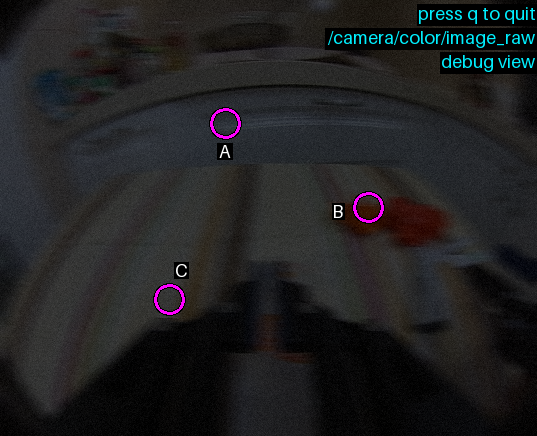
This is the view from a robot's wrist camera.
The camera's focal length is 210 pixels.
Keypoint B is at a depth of 0.221 m.
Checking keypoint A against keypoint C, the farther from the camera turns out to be keypoint A.
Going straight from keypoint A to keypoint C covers 0.413 m.
